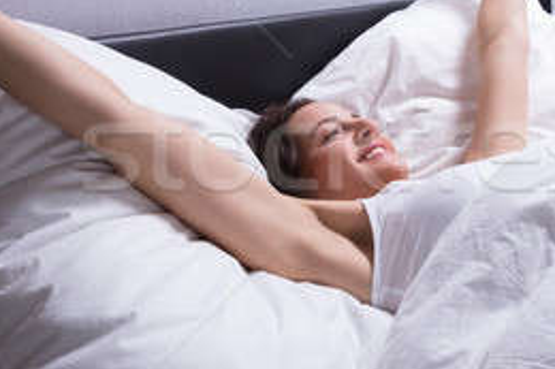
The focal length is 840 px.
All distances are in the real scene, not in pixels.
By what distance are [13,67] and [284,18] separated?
600 millimetres

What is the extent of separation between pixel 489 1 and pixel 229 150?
0.66m

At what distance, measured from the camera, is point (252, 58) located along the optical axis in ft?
4.61

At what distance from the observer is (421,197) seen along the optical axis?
1041 millimetres

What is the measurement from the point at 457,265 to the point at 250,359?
0.78 ft

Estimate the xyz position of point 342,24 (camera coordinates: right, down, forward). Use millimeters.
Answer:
(123, -302, 1562)

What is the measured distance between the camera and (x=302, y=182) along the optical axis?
1238 millimetres

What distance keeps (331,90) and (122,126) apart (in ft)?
1.74

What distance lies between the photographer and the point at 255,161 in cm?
116

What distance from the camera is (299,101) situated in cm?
128

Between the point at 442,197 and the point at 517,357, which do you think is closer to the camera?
the point at 517,357

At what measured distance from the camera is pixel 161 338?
81 cm

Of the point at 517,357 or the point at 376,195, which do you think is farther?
the point at 376,195

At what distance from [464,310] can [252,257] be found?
0.92 feet

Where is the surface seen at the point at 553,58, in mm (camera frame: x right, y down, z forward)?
(511, -233, 1492)

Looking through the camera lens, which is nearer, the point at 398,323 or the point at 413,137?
the point at 398,323

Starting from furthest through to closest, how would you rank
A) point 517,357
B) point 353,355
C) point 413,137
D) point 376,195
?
point 413,137
point 376,195
point 353,355
point 517,357

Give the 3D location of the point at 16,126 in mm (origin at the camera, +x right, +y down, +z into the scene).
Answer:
(-297, -67, 1001)

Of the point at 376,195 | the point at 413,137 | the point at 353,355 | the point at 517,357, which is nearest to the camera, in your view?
the point at 517,357

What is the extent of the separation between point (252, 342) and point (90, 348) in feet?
0.49

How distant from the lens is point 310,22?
149 cm

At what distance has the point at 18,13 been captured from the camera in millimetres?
1211

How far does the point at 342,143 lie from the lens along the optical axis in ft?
4.03
